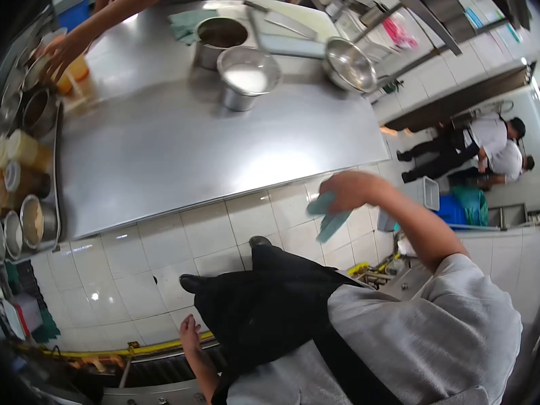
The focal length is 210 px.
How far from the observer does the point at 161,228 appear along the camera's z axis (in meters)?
1.13

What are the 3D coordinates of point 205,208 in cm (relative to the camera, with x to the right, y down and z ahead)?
(-39.2, 3.7, 122.2)

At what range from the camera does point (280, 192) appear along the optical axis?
1419 millimetres

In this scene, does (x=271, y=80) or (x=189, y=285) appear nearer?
(x=271, y=80)

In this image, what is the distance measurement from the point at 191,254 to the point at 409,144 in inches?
101.07

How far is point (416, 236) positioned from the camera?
0.32 metres

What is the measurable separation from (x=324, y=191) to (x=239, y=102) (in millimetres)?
326

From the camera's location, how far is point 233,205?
1.31m

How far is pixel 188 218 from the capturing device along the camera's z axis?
117.5cm

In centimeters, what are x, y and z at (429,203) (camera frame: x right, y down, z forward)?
(142.6, 1.7, 146.2)

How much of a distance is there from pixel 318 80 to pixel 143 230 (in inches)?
47.28

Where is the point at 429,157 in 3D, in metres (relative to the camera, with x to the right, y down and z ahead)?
(1.728, -0.486, 1.724)

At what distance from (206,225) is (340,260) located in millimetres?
1065

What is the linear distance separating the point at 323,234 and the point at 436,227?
26.3cm

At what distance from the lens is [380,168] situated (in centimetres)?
181.5

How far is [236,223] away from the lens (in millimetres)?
1290

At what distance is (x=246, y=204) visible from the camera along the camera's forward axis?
133.7 cm

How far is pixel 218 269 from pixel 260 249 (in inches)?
18.53

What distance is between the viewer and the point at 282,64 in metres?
0.63
